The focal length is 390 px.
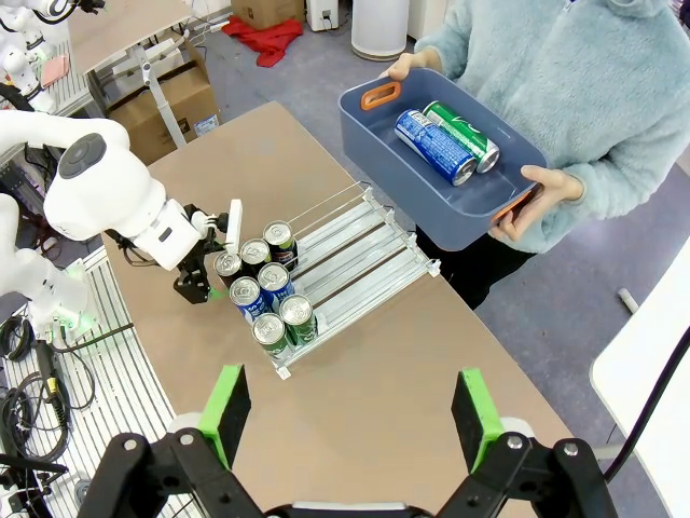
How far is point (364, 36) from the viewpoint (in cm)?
228.1

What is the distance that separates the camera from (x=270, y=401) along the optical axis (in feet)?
2.218

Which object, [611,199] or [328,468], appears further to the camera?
[328,468]

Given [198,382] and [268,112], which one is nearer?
[198,382]

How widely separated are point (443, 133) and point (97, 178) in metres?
0.508

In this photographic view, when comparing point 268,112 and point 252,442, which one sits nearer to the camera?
point 252,442

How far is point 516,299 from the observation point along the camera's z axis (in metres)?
1.735

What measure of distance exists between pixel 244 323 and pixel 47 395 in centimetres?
59.9

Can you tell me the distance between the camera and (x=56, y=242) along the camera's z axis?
1.822 metres

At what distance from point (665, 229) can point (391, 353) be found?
2.362 m

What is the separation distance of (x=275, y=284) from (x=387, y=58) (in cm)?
236.7

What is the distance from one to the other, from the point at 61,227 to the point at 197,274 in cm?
22.8

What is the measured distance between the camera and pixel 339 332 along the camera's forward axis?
2.401ft

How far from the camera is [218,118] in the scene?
6.812ft

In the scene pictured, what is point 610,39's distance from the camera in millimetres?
370

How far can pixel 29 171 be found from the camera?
5.264 ft

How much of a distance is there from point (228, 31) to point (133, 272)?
2.681 m

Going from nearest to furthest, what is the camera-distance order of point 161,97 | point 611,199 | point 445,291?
point 611,199
point 445,291
point 161,97

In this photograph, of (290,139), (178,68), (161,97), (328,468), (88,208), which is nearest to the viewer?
(88,208)

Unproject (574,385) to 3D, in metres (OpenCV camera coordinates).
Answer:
(1.088, 0.556, 1.544)

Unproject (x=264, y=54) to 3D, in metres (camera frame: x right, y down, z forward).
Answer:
(-0.570, -1.546, 2.486)

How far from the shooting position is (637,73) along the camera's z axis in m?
0.370

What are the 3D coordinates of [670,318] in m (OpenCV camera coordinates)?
(0.828, 0.130, 0.724)
